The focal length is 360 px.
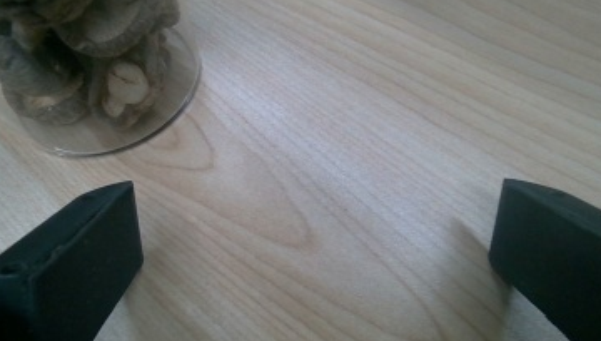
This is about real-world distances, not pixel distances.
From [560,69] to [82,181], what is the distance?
0.314ft

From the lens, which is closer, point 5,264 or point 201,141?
point 5,264

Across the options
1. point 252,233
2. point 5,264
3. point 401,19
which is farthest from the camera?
point 401,19

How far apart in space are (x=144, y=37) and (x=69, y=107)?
19mm

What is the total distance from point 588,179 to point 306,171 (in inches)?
1.89

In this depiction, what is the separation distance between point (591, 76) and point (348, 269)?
0.210 feet

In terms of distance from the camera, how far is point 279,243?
0.186 ft

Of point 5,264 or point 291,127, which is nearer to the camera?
point 5,264

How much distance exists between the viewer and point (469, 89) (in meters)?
0.072

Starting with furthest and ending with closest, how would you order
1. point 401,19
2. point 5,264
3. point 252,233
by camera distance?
point 401,19
point 252,233
point 5,264

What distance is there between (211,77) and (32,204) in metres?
0.041

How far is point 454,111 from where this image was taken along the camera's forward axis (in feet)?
0.229

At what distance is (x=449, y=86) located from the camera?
2.85 inches

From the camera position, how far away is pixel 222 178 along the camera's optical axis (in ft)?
0.201

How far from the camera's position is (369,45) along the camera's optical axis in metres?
0.076

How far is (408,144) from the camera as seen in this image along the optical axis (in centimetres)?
6.6

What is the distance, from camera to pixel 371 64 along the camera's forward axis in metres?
0.074

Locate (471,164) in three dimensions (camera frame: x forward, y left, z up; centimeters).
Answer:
(6.5, -3.0, 0.1)

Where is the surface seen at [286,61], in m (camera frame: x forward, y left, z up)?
(0.074, 0.003, 0.022)

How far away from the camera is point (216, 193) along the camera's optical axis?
0.197 feet

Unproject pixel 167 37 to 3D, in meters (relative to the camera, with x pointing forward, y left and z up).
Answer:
(0.073, 0.027, 0.027)

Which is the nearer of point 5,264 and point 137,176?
point 5,264

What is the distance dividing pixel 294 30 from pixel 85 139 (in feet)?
0.155
